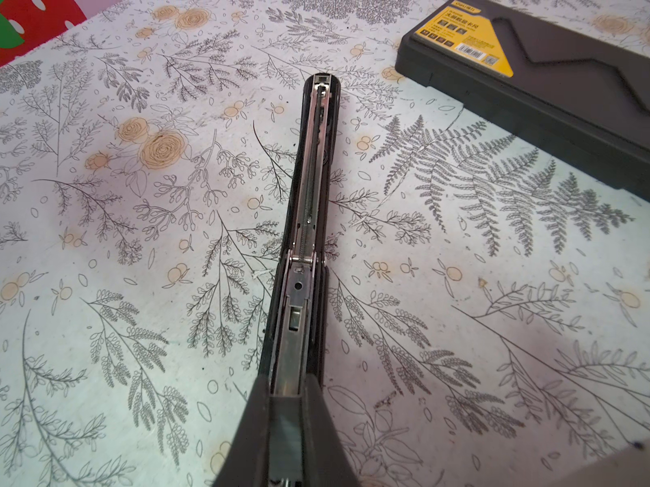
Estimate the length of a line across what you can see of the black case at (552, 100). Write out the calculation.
Actual span ≈ 8.9 cm
Edge pixels: (533, 144), (583, 36)
Span in pixels = √((583 − 533)² + (144 − 36)²) = 119 px
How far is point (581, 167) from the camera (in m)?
0.182
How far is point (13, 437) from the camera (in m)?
0.147
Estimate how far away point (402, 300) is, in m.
0.159
